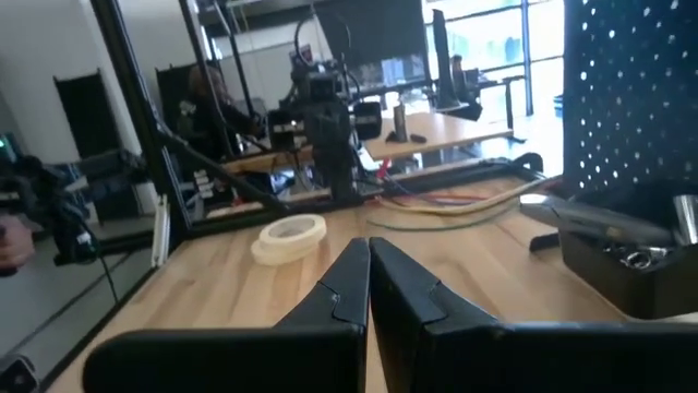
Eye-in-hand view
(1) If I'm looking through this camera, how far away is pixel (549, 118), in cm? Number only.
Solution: 449.1
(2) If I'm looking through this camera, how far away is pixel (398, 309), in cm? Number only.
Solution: 7.1
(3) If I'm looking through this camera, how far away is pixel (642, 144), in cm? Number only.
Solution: 32.8
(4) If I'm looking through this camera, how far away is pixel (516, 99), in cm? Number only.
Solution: 450.2
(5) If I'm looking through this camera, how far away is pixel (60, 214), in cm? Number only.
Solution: 73.3
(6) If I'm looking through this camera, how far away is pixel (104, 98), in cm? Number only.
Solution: 389.0
